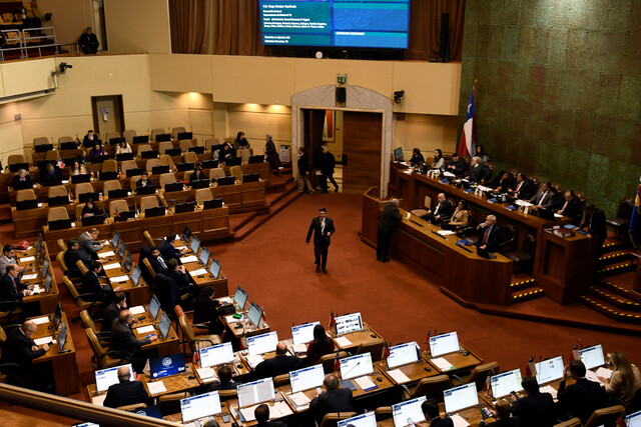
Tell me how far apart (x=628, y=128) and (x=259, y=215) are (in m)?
8.32

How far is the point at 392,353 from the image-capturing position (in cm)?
802

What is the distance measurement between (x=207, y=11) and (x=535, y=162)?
10415mm

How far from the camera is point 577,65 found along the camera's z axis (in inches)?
544

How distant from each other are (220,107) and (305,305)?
10.6 metres

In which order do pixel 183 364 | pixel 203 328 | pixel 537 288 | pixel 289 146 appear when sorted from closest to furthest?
pixel 183 364
pixel 203 328
pixel 537 288
pixel 289 146

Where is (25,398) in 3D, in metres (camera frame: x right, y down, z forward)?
(-0.86, 0.54, 1.91)

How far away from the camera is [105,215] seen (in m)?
13.2

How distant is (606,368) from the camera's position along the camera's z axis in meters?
8.11

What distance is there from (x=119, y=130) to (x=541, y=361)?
16.0 metres

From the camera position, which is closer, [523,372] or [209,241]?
[523,372]

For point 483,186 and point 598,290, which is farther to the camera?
point 483,186

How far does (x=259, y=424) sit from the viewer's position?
626 cm

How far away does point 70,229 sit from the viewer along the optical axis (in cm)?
1272

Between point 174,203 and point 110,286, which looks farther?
point 174,203

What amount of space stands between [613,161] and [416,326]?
19.5ft

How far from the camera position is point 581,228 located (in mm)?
11180

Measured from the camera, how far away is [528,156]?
51.0ft

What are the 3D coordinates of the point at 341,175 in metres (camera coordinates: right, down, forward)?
(0.63, -1.16, 20.02)

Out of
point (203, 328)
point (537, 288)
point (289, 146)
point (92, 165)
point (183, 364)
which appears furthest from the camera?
point (289, 146)

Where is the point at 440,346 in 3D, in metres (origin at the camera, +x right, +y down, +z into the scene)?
(1.53, 1.70, 8.37)

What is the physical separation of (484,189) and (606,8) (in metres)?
4.31

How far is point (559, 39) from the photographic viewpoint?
559 inches
